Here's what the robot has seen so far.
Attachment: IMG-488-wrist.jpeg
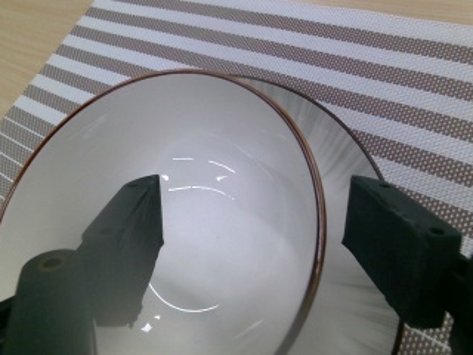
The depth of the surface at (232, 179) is 0.168 m.
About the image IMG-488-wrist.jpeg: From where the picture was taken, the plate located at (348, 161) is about 0.140 m away.
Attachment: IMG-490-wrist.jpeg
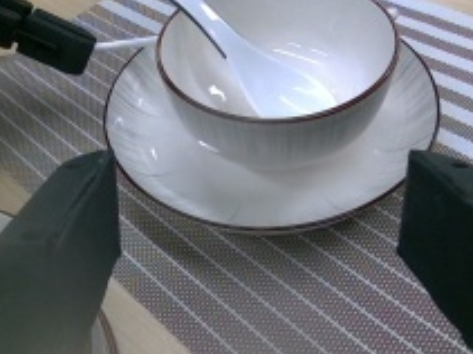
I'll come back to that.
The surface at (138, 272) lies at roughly 0.240 m from the camera.
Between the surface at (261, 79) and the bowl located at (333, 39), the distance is 0.045 m.
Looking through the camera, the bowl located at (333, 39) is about 0.261 m away.
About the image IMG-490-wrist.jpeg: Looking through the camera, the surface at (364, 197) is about 0.228 m away.
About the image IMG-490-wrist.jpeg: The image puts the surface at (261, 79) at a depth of 0.257 m.
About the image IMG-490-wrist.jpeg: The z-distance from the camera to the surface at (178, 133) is 0.289 m.
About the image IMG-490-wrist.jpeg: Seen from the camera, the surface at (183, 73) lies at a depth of 0.250 m.
